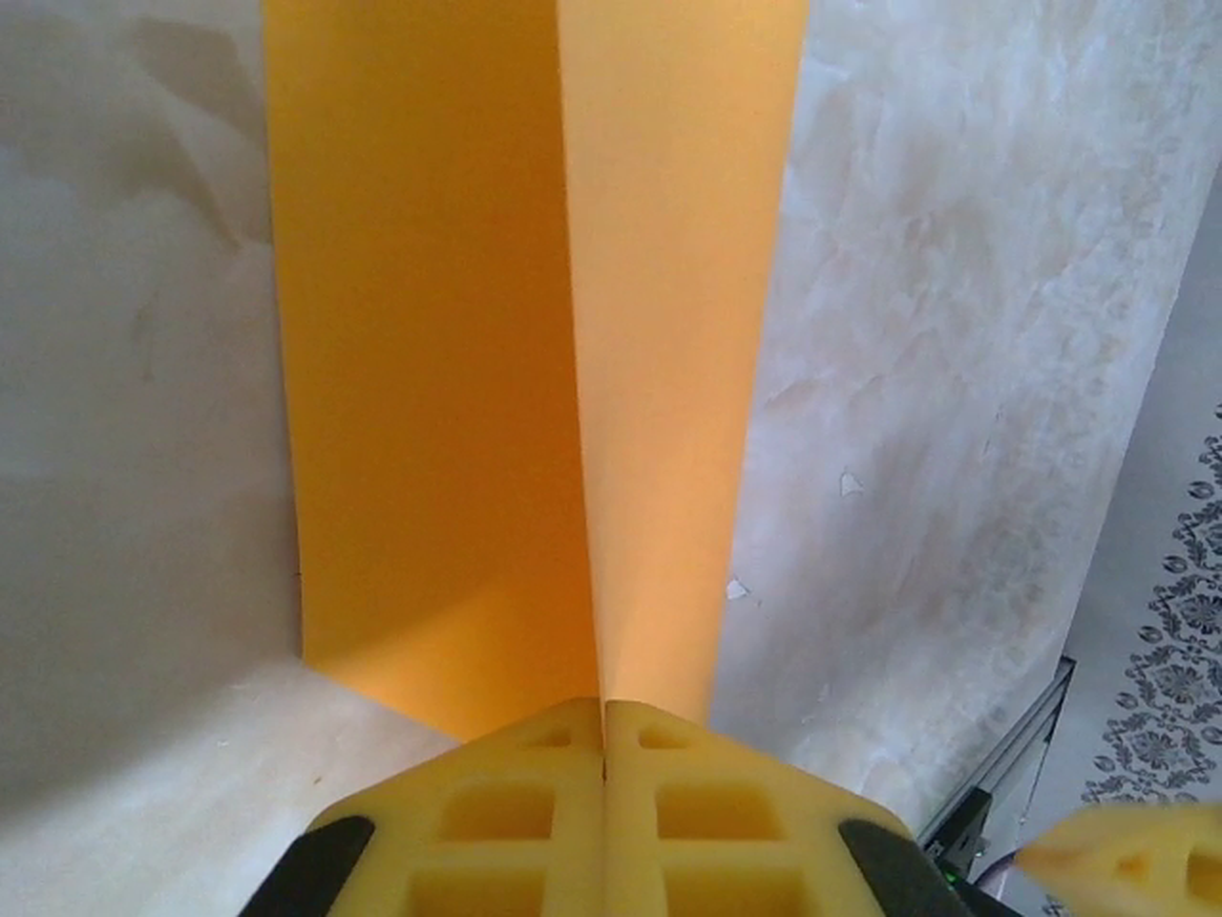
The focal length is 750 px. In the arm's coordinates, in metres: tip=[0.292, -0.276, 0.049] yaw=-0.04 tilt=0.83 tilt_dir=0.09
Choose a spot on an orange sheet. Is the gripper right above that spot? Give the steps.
Orange sheet: at (434, 205)
Spot straight below the gripper: (443, 634)
Error right in the picture ~ -0.013 m
Error up in the picture ~ 0.064 m
Picture right, in the arm's axes = (cos(yaw), sin(yaw)) = (cos(-0.04), sin(-0.04)) = (0.999, -0.040)
Picture up, in the arm's axes = (-sin(yaw), cos(yaw)) = (0.040, 0.999)
Move = error right * picture right + error up * picture up = -0.013 * (0.999, -0.040) + 0.064 * (0.040, 0.999) = (-0.010, 0.064) m
New position = tip + move = (0.292, -0.276) + (-0.010, 0.064) = (0.282, -0.212) m
Distance to move = sqrt((-0.010)**2 + 0.064**2) = 0.065 m
Lined up (within 0.02 m)? 0.065 >= 0.02, so no
